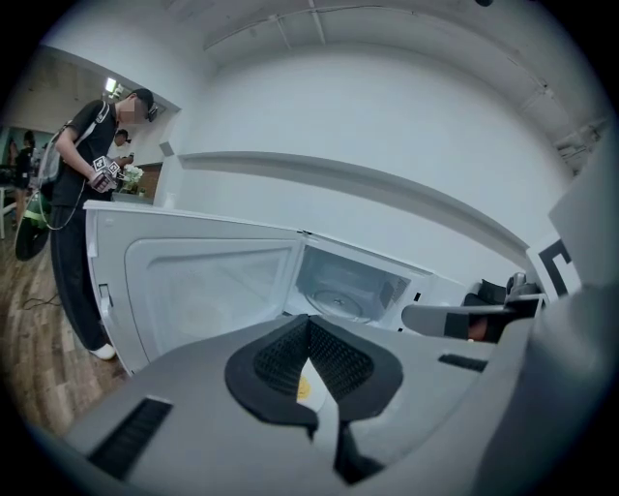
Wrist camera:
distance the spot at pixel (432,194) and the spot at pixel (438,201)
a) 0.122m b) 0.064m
a
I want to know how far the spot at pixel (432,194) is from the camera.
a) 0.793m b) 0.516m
a
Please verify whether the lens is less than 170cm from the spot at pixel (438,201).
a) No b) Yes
b
